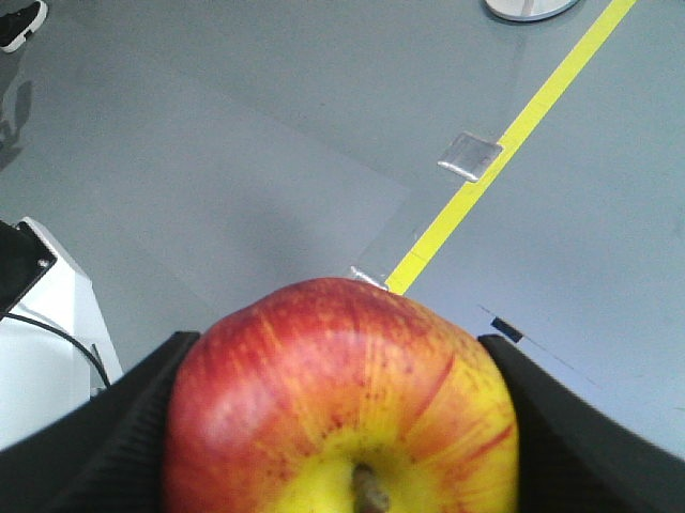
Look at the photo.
In this image, the depth of the red apple near [337, 401] is roughly 0.09 m.
The depth of the point at [31, 106] is 2.15 m.
Relative to the camera, the point at [610, 288] sits at a depth of 1.06 m.
Of the point at [214, 366] and the point at [391, 234], the one sitting further away is the point at [391, 234].
Comparing the point at [182, 250] with the point at [474, 479], the object at greater depth is the point at [182, 250].
The distance from the camera to the point at [170, 270] is 1.47 m.
